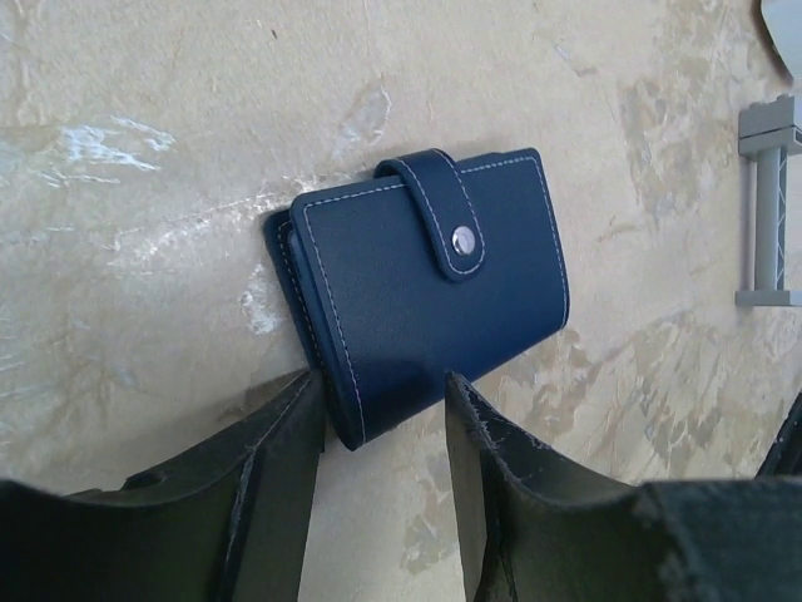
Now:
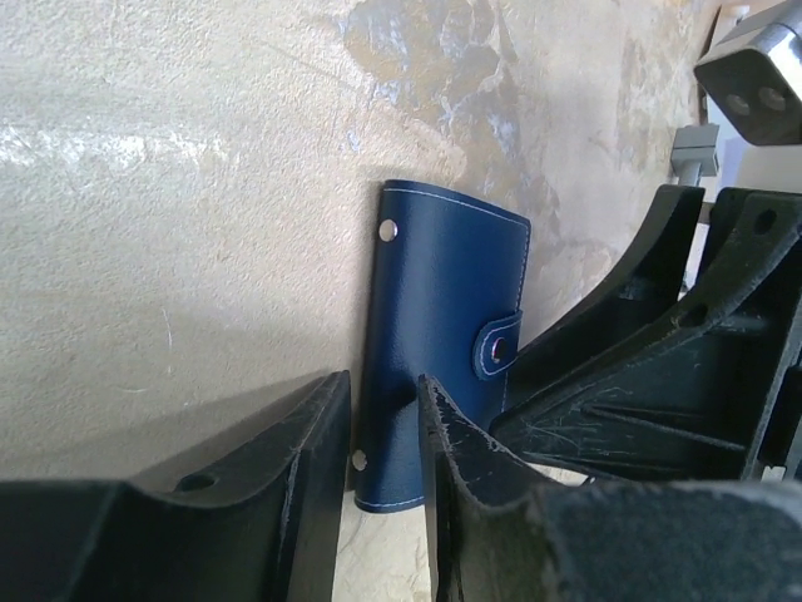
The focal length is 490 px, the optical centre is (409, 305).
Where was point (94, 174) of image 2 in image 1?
out of view
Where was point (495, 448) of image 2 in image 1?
on the gripper
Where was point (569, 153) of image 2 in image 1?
[575, 276]
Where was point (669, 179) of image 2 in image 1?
[745, 170]
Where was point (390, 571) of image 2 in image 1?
out of view
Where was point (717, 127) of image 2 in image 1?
[792, 100]
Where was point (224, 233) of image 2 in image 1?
out of view
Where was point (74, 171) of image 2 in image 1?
out of view
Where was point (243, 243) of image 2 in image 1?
out of view
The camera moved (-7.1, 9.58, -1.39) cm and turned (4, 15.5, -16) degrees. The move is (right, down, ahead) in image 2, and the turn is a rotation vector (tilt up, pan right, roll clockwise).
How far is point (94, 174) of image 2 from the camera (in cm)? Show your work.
Same point in image 1: out of view, so can't triangulate
Estimated depth ≈ 9.4 cm
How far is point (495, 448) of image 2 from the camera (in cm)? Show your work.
Same point in image 1: it moves with the camera, so can't triangulate
Estimated depth ≈ 9.0 cm
